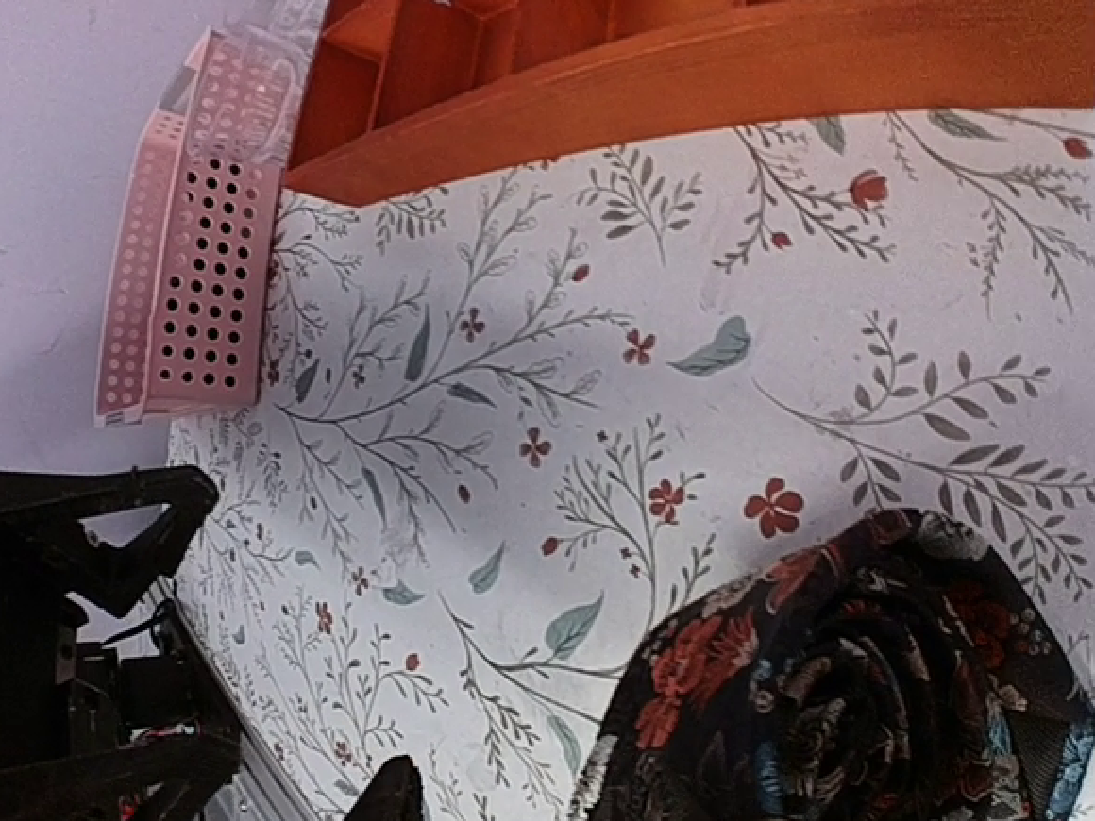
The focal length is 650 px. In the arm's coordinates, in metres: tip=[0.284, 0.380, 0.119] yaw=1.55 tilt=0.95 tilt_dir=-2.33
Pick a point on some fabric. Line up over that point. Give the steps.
Fabric: at (848, 727)
Spot straight below the gripper: (645, 730)
Error right in the image ≈ 0.030 m
Error up in the image ≈ -0.006 m
Image right, in the arm's axes = (cos(yaw), sin(yaw)) = (cos(1.55), sin(1.55)) = (0.021, 1.000)
Image up, in the arm's axes = (-sin(yaw), cos(yaw)) = (-1.000, 0.021)
Move = error right · image right + error up · image up = 0.030 · (0.021, 1.000) + (-0.006) · (-1.000, 0.021) = (0.007, 0.030) m
Target = tip + move = (0.284, 0.380) + (0.007, 0.030) = (0.291, 0.410) m
Length of the move = √(0.007² + 0.030²) = 0.031 m
Lined up before the move (within 0.02 m)? 0.031 ≥ 0.02, so no
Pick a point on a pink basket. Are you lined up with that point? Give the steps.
Pink basket: at (191, 268)
Spot straight below the gripper: (645, 730)
Error right in the image ≈ -0.324 m
Error up in the image ≈ 0.211 m
Image right, in the arm's axes = (cos(yaw), sin(yaw)) = (cos(1.55), sin(1.55)) = (0.021, 1.000)
Image up, in the arm's axes = (-sin(yaw), cos(yaw)) = (-1.000, 0.021)
Move = error right · image right + error up · image up = -0.324 · (0.021, 1.000) + 0.211 · (-1.000, 0.021) = (-0.218, -0.320) m
Target = tip + move = (0.284, 0.380) + (-0.218, -0.320) = (0.066, 0.060) m
Length of the move = √((-0.218)² + (-0.320)²) = 0.387 m
Lined up (within 0.02 m)? 0.387 ≥ 0.02, so no
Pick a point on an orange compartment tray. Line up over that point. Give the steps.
Orange compartment tray: at (795, 55)
Spot straight below the gripper: (645, 730)
Error right in the image ≈ 0.039 m
Error up in the image ≈ 0.154 m
Image right, in the arm's axes = (cos(yaw), sin(yaw)) = (cos(1.55), sin(1.55)) = (0.021, 1.000)
Image up, in the arm's axes = (-sin(yaw), cos(yaw)) = (-1.000, 0.021)
Move = error right · image right + error up · image up = 0.039 · (0.021, 1.000) + 0.154 · (-1.000, 0.021) = (-0.153, 0.042) m
Target = tip + move = (0.284, 0.380) + (-0.153, 0.042) = (0.131, 0.422) m
Length of the move = √((-0.153)² + 0.042²) = 0.159 m
Lined up before the move (within 0.02 m)? 0.159 ≥ 0.02, so no
